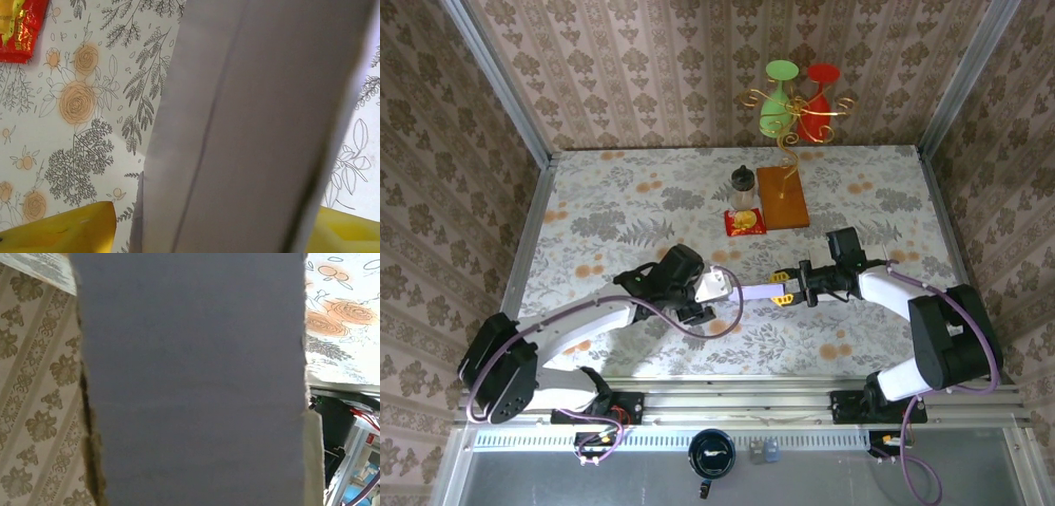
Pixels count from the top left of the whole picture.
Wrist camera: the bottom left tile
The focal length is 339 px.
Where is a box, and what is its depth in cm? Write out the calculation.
Position in the image: (194, 380)
Edges: (87, 389), (305, 387)
Apparent size = sqrt((305 - 87)^2 + (389 - 387)^2) = 218 px
Real size ≈ 3.3 cm
Distance = focal length * real size / apparent size = 339 * 3.3 / 218 = 5.1 cm
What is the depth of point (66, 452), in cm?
75.2
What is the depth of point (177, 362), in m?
0.050
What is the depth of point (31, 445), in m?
0.738
